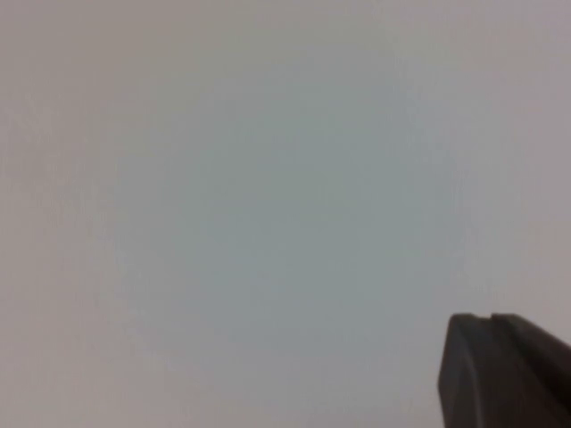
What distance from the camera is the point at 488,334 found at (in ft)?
0.33

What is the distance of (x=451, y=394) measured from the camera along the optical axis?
0.11 meters

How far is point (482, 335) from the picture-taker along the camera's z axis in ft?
0.33
